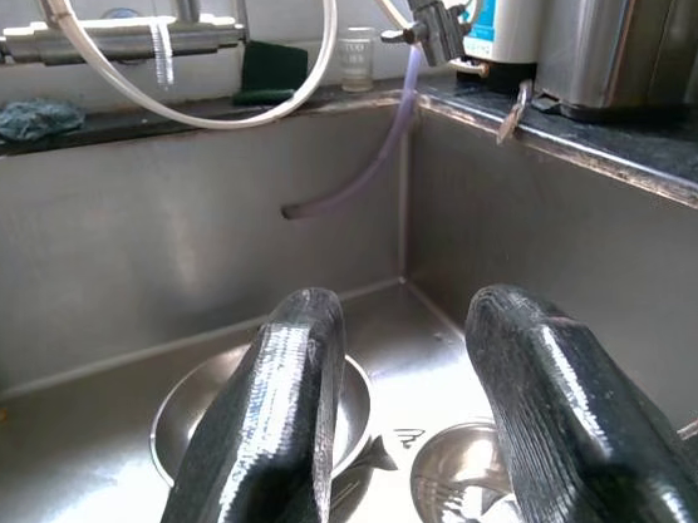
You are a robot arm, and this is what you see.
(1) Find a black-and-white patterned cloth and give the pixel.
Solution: not in this picture
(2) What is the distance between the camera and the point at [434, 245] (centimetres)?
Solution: roughly 54.2 cm
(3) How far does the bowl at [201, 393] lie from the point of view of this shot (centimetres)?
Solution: roughly 46.1 cm
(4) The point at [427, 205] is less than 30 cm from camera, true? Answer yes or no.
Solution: no
